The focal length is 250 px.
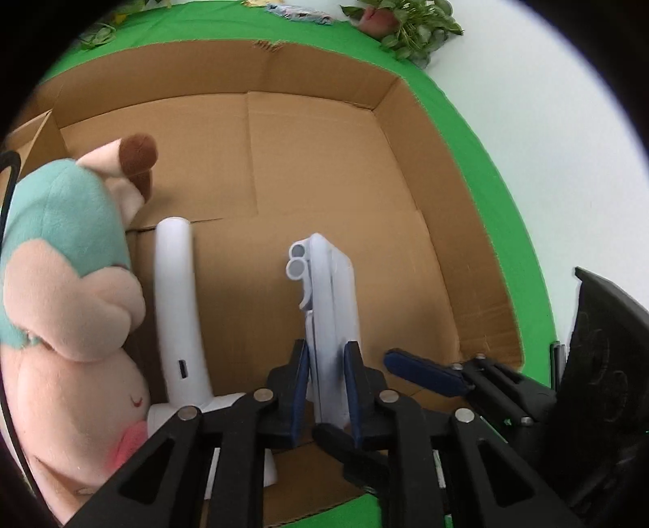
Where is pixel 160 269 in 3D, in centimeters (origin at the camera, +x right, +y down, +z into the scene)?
(-9.1, -0.6, 11.5)

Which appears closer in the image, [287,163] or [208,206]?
[208,206]

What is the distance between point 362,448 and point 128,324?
112mm

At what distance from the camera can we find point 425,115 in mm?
209

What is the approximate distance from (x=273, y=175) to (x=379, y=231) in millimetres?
108

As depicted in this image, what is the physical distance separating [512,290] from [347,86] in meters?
0.393

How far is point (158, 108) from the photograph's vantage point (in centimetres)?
16.9

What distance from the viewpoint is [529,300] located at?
14.05 inches

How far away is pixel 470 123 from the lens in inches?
20.51

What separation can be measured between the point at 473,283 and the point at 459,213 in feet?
0.215

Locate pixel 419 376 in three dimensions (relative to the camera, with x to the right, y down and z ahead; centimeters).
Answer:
(5.8, 6.0, 14.2)

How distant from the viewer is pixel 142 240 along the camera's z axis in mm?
142

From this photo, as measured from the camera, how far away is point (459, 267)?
0.211 metres

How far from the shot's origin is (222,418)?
0.067 meters

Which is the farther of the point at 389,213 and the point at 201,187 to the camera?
the point at 389,213

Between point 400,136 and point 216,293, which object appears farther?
point 400,136

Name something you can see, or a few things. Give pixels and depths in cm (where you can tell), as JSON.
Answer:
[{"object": "cardboard box", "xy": [325, 171], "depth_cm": 22.1}, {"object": "white curved handle", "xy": [179, 301], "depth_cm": 11.6}, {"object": "plush pig", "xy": [69, 284]}]

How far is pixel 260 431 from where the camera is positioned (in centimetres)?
6.3
